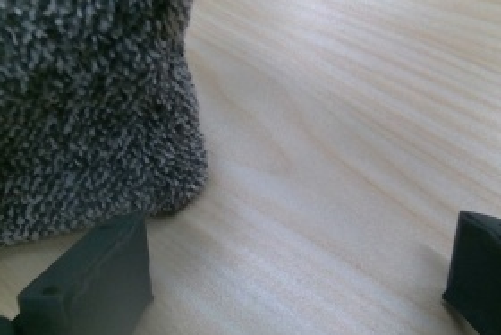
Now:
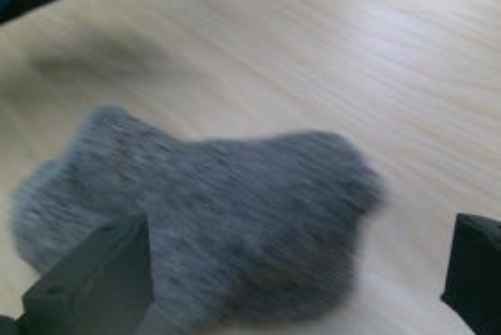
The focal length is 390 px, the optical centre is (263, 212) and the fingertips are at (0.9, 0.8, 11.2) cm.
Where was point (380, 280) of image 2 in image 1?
[242, 169]
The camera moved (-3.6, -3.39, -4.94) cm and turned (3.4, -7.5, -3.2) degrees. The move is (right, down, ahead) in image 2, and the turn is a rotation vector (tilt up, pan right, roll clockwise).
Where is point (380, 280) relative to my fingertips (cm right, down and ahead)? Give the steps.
Same point in image 1: (242, 169)
Lens distortion: small
Corrected for the turn = (242, 169) rotated by (-3.4, 7.5, 3.2) degrees = (295, 193)
Disparity in y = 193 - 280 = -87 px
Pixels from centre = 193 - 212 = -19 px
Depth = (focal length * move down - pixels from centre * move ahead) / disparity = (390 * (-3.39) - (-19) * (-4.94)) / (-87) = (-1322.1 - 93.86) / (-87) = -1415.96 / (-87) = 16.3 cm
Right of the camera = (x - centre x) * depth / focal length = (380 - 263) * 16.3 / 390 = 4.9 cm
Down from the camera = (y - centre y) * depth / focal length = (280 - 212) * 16.3 / 390 = 2.8 cm
From the fingertips = (right, down, depth) - fingertips = (4.9, 2.8, 16.3) - (0.9, 0.8, 11.2) = (4.0, 2.0, 5.1) cm
Is that point where the fingertips would close? no
